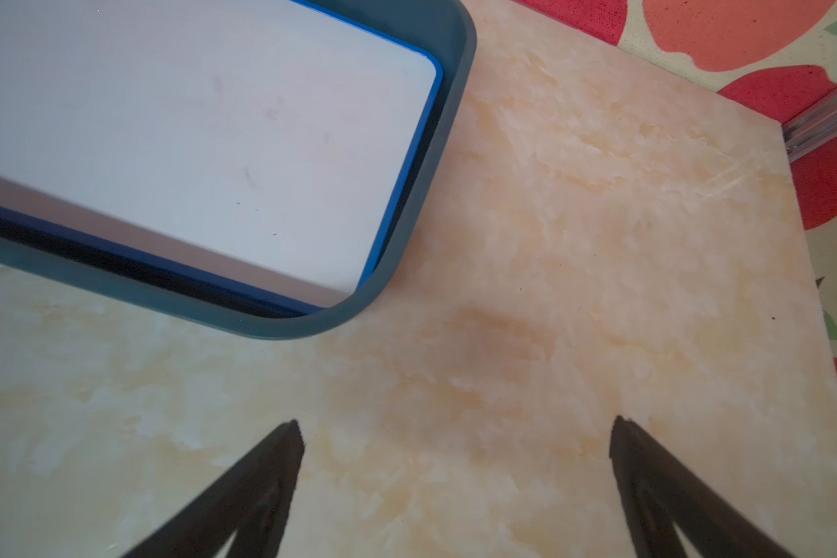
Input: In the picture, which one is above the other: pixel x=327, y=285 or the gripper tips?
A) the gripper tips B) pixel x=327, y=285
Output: B
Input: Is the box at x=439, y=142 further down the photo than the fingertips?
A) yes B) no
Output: B
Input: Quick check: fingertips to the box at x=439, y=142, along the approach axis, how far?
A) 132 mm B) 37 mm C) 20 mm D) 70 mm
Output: A
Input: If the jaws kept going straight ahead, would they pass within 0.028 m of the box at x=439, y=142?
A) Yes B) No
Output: B
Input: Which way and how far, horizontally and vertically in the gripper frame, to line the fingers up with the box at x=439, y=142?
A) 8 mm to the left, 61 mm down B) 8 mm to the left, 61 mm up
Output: B
